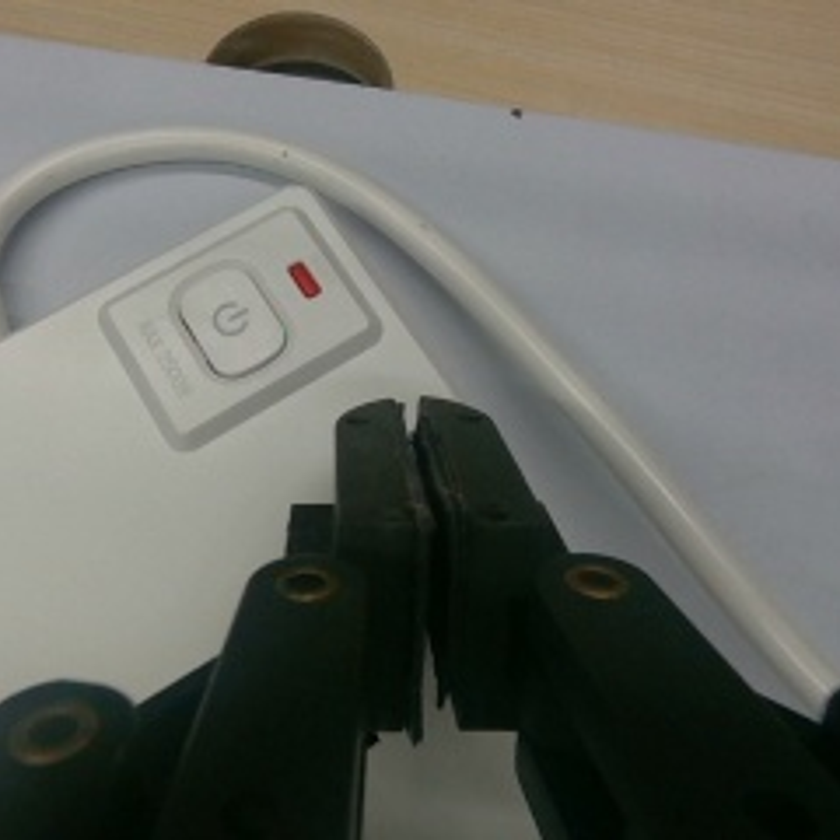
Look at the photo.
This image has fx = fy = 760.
- the power button width: 1.2 cm
- depth at the power button: 12.0 cm
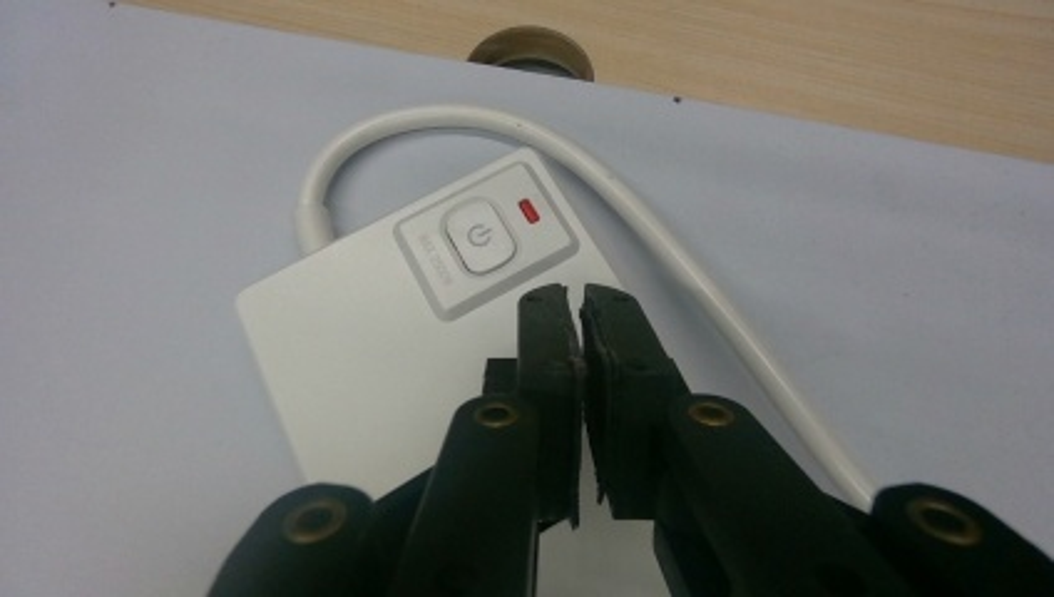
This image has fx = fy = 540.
- depth at the power button: 13.1 cm
